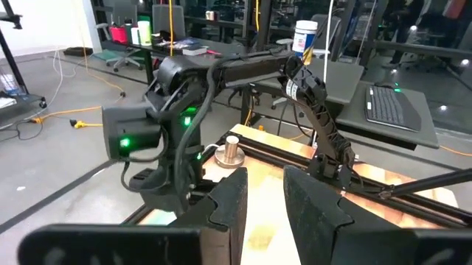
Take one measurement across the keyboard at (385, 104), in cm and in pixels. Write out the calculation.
Real size ≈ 21.3 cm
Endpoints: (366, 101), (416, 111)
Size in pixels = √((416 - 366)² + (111 - 101)²) = 51 px
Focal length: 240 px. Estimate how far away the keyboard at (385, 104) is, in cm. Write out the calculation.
Distance = focal length · real size / size in pixels = 240 · 21.3 / 51 = 100.2 cm
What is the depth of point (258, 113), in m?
2.954
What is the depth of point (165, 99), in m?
0.315
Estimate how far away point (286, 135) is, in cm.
265.2
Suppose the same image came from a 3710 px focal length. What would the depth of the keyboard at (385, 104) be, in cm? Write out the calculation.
Distance = focal length · real size / size in pixels = 3710 · 21.3 / 51 = 1549.5 cm
